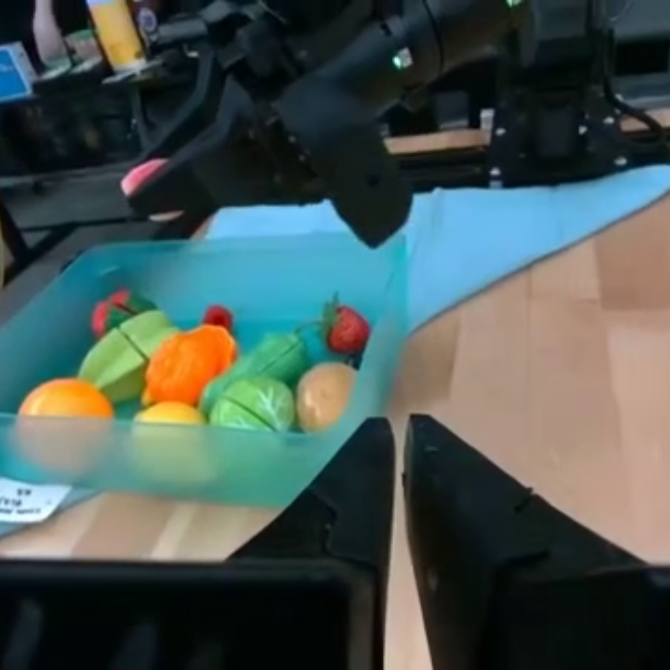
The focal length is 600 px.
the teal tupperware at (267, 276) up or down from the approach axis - down
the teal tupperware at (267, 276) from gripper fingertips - 13.8 inches
